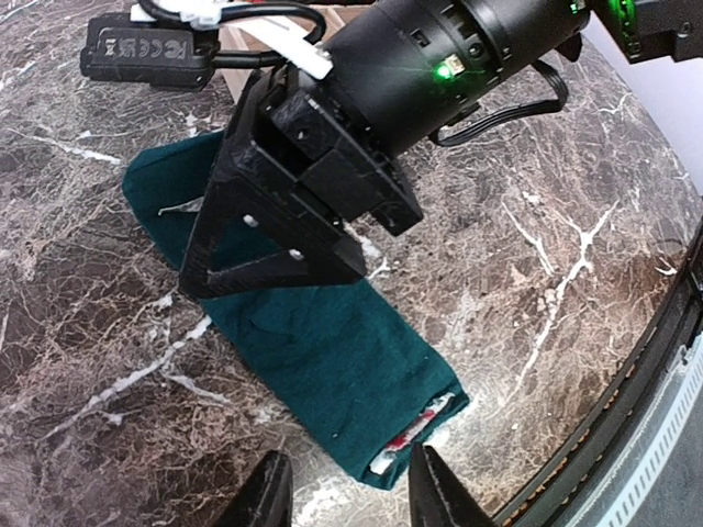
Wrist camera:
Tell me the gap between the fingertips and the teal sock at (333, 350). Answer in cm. 11.2
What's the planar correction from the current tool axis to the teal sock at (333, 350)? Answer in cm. left by 0.7 / down by 4.1
